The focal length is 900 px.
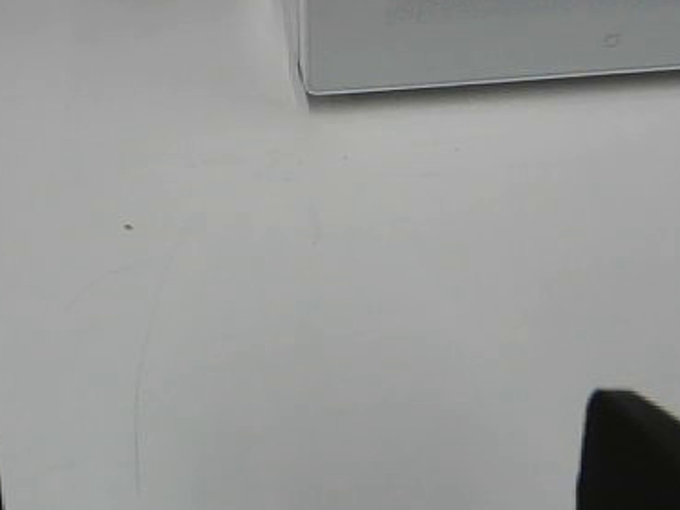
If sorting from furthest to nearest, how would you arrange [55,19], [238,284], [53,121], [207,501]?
[55,19] > [53,121] > [238,284] > [207,501]

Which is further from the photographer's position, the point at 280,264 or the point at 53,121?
the point at 53,121

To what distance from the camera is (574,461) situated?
404mm

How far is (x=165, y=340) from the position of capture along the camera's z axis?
0.441 meters

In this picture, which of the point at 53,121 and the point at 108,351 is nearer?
the point at 108,351

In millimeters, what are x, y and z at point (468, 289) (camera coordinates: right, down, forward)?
(66, 18, 465)

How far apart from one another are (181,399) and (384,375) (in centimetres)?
9.7

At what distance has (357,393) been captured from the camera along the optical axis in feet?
1.391

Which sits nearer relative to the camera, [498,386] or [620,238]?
[498,386]

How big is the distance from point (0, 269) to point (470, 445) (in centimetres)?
25.7

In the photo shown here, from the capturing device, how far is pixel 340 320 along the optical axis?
1.479 feet

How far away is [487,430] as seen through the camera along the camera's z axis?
0.413 m

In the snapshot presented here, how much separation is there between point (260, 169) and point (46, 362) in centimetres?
16.6

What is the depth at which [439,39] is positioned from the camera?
0.520 meters

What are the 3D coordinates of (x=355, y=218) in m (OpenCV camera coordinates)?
(0.008, -0.020, 0.496)

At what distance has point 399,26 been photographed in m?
0.509

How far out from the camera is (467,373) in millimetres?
432

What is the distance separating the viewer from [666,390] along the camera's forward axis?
1.406 ft

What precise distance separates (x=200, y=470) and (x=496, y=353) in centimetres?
15.1

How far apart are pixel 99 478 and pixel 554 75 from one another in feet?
1.160

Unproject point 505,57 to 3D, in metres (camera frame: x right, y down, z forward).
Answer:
(0.097, -0.117, 0.542)

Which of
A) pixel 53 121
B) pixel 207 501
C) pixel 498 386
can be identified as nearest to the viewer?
pixel 207 501

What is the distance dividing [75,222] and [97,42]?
0.530ft
